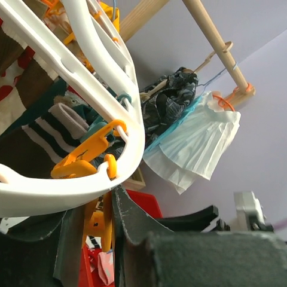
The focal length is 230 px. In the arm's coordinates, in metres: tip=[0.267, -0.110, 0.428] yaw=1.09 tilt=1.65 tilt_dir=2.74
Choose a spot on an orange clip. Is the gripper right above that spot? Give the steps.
Orange clip: pixel (96, 223)
Where the gripper would land: (98, 184)
Offset right in the image: about -0.002 m
Offset up in the image: about -0.029 m
Image right, in the arm's axes = (cos(yaw), sin(yaw)) = (cos(1.09), sin(1.09)) = (0.462, 0.887)
Image up, in the arm's axes = (-sin(yaw), cos(yaw)) = (-0.887, 0.462)
Move = offset right * image right + offset up * image up = -0.002 * (0.462, 0.887) + (-0.029) * (-0.887, 0.462) = (0.025, -0.015) m
Goal = tip + move = (0.267, -0.110) + (0.025, -0.015) = (0.292, -0.125) m
Distance to move = sqrt(0.025^2 + (-0.015)^2) = 0.029 m
Lined up (within 0.02 m)? 0.029 >= 0.02, so no
